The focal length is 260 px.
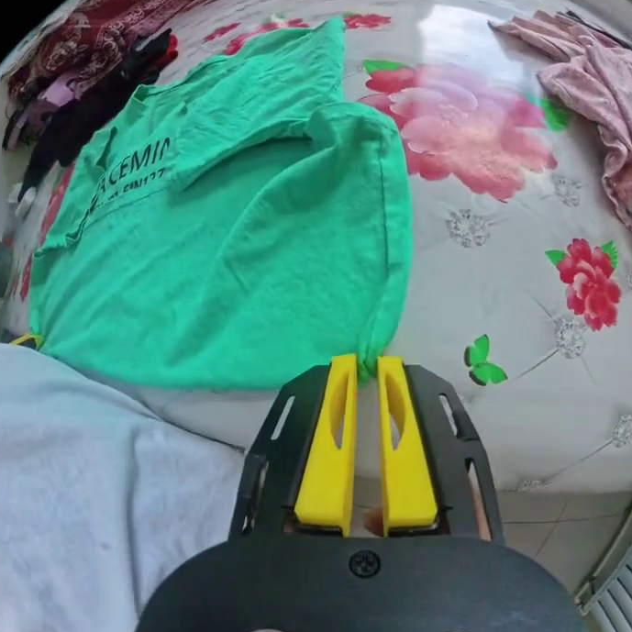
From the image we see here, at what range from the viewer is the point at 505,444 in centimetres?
13.9

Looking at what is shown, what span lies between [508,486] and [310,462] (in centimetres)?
19.6

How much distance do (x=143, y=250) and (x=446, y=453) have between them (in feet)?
1.028

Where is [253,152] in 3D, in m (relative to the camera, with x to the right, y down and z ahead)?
(-0.062, -0.155, 0.223)

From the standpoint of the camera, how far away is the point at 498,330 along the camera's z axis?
0.152 meters

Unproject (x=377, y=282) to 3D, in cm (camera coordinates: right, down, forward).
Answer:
(4.0, -2.3, 16.9)

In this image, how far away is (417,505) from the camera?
0.050 metres

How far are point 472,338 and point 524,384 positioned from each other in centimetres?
5.4

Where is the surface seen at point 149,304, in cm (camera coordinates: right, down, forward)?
(-16.4, -1.8, 23.3)

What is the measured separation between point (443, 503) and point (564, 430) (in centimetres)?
18.1

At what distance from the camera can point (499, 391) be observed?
0.145 meters

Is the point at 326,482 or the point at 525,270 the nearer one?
the point at 326,482

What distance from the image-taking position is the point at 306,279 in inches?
7.32

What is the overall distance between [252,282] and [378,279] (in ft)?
0.307

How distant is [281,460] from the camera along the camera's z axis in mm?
69

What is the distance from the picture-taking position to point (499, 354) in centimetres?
14.9

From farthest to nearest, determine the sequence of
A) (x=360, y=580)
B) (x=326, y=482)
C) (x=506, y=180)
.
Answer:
1. (x=506, y=180)
2. (x=326, y=482)
3. (x=360, y=580)

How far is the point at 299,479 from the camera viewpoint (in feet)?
0.204

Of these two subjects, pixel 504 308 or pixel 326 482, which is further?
pixel 504 308

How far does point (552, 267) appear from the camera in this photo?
5.72 inches

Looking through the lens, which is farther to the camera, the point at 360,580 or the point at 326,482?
the point at 326,482

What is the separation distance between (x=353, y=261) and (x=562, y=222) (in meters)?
0.179

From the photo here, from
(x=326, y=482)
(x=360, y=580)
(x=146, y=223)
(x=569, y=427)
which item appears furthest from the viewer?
(x=146, y=223)
